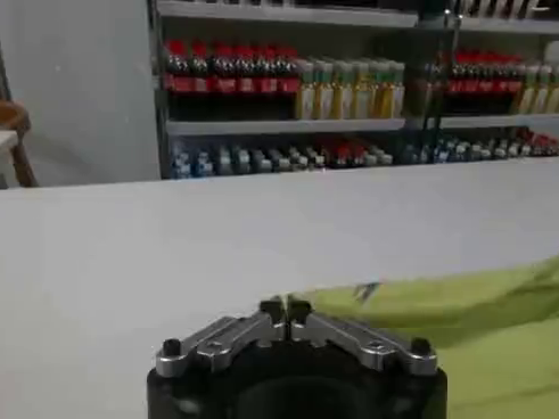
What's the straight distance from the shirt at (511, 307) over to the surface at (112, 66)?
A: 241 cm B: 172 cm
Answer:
B
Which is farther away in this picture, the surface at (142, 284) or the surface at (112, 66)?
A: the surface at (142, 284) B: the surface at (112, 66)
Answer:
B
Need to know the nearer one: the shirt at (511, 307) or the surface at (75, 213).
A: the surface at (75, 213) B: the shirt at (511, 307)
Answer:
B
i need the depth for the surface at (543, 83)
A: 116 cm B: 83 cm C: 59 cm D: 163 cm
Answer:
D
